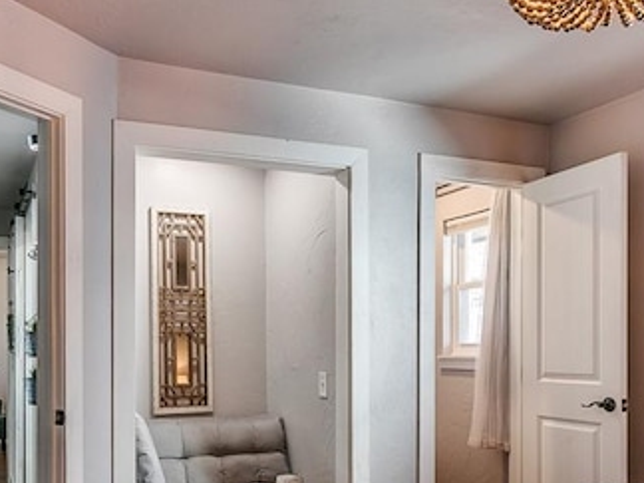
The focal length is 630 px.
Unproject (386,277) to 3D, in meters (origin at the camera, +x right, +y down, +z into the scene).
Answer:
(0.31, 0.19, 3.15)

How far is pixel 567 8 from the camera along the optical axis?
56.7 inches

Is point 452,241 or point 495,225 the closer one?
point 495,225

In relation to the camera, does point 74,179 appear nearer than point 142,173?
Yes

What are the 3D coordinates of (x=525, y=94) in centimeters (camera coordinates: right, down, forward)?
(95, -68, 326)

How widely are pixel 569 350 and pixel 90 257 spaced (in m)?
2.26

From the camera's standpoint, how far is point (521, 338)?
346cm

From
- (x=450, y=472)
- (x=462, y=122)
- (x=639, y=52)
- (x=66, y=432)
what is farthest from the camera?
(x=450, y=472)

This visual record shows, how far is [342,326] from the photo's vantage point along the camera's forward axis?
307 centimetres

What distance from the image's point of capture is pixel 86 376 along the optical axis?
7.75 feet

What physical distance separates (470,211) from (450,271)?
451mm

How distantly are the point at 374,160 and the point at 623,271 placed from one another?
1225 mm

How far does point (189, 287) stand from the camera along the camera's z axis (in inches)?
147

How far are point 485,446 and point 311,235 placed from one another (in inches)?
61.3

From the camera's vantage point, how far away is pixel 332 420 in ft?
10.2

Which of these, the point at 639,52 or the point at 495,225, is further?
the point at 495,225

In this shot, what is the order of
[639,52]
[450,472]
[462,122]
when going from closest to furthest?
[639,52]
[462,122]
[450,472]

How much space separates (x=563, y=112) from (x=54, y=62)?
2500mm

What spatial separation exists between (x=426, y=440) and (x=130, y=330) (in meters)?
1.57

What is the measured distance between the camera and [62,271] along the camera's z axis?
91.0 inches

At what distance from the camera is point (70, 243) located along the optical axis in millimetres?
2328

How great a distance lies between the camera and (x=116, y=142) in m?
2.61

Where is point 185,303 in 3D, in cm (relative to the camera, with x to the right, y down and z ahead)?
(-82, 38, 372)
